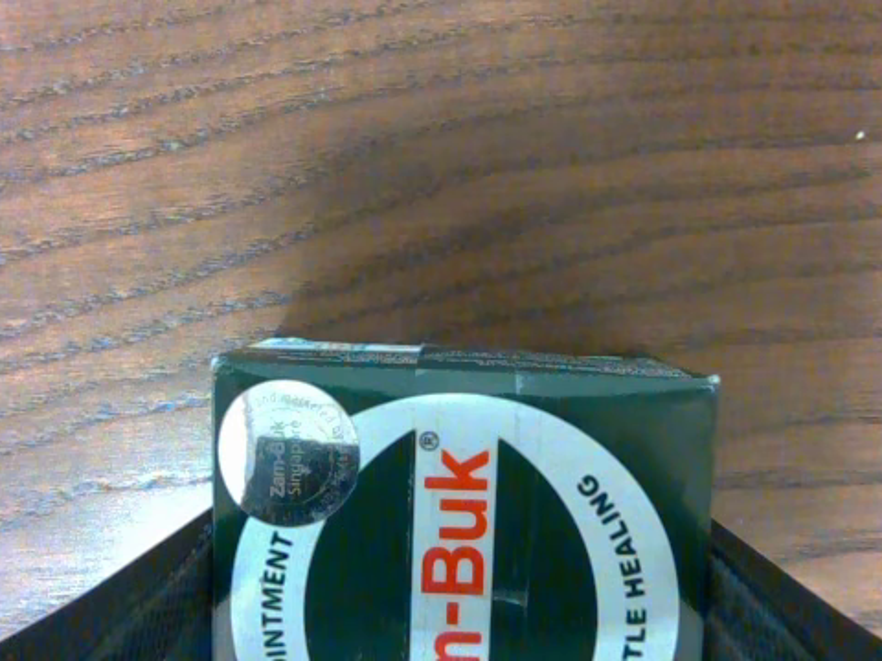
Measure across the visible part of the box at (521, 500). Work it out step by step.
Physical size ≈ 6.0 cm
Endpoints: (215, 500), (708, 500)
Size in pixels = 708 - 215 = 493 px
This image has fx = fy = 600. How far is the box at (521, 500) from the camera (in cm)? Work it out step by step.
Depth = focal length * physical size / size in pixels = 600 * 6.0 / 493 = 7.3 cm
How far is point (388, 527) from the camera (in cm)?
7.1
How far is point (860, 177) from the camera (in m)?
0.093
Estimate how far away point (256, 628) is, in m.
0.073
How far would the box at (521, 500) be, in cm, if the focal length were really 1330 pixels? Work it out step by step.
Depth = focal length * physical size / size in pixels = 1330 * 6.0 / 493 = 16.2 cm
